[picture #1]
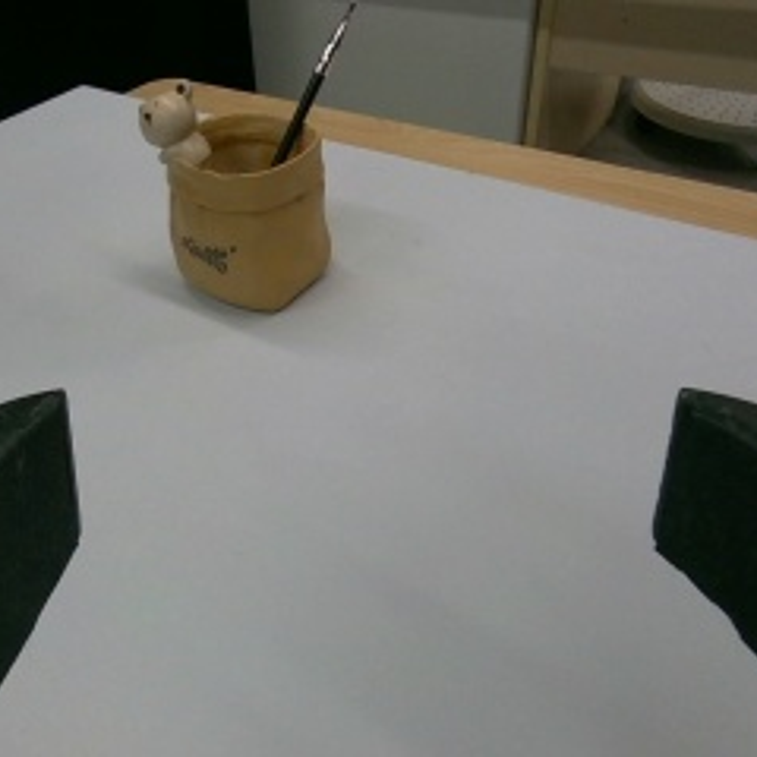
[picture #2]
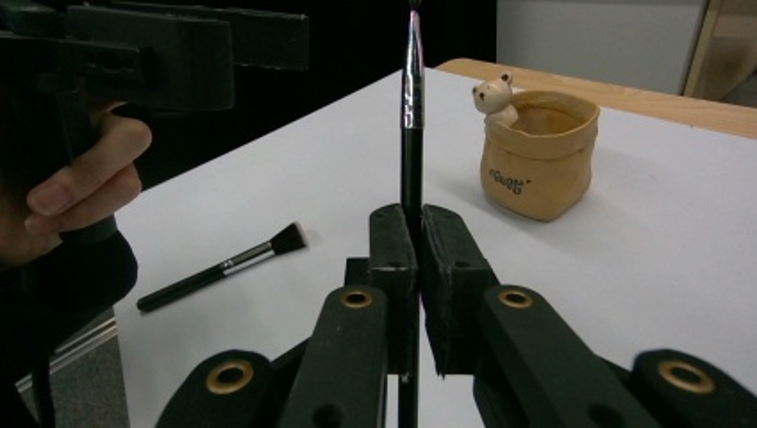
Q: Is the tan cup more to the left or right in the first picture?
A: left
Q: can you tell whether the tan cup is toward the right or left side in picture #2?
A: right
